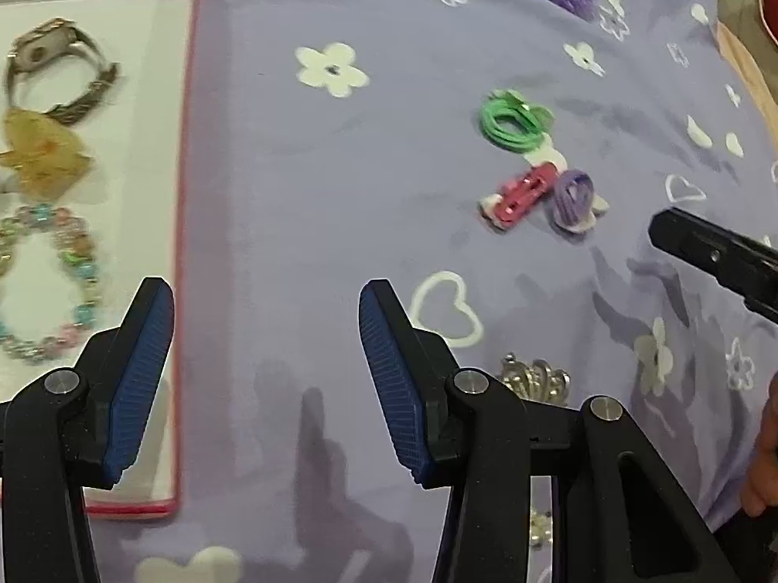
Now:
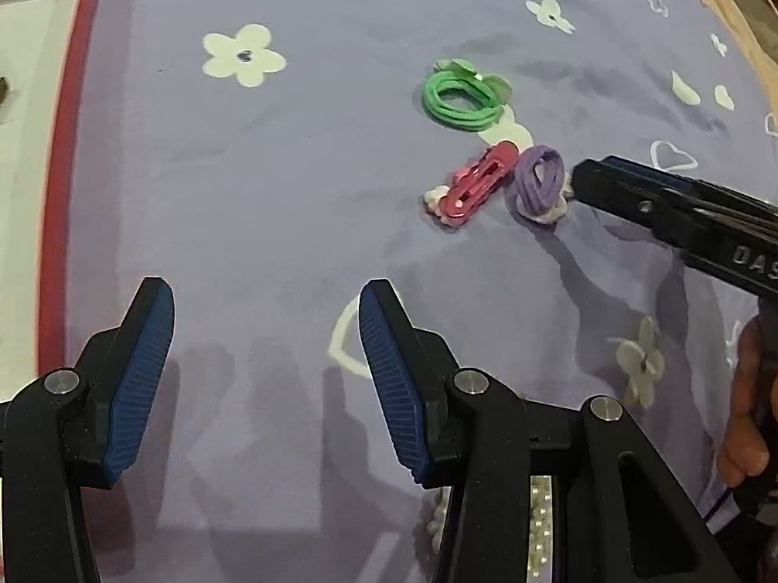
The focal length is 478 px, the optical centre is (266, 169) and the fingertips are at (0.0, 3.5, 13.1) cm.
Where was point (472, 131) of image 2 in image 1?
[518, 152]
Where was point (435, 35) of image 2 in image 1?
[489, 68]
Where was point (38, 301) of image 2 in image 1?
[175, 259]
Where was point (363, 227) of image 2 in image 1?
[429, 224]
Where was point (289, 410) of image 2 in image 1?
[351, 394]
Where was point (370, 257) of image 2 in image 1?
[436, 250]
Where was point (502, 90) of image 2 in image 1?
[545, 119]
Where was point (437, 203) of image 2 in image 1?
[491, 208]
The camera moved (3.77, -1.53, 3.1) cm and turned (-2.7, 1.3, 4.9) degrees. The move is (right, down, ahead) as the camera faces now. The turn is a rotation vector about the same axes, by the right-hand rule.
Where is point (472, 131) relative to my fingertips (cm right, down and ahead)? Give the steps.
Same point in image 1: (518, 152)
Lens distortion: too large to triangulate
Depth by eye ≈ 23.5 cm
Right of the camera ≈ 10.8 cm
Down from the camera ≈ -2.0 cm
From the fingertips = (right, down, depth) − fingertips = (10.8, -2.0, 23.5) − (0.0, 3.5, 13.1) = (10.8, -5.5, 10.4) cm
Between the fingers? no
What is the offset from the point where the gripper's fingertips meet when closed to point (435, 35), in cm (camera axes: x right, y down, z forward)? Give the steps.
Same point in image 1: (489, 68)
Lens distortion: too large to triangulate
Depth by eye ≈ 26.5 cm
Right of the camera ≈ 10.1 cm
Down from the camera ≈ -8.0 cm
From the fingertips = (right, down, depth) − fingertips = (10.1, -8.0, 26.5) − (0.0, 3.5, 13.1) = (10.1, -11.5, 13.4) cm
Between the fingers? no
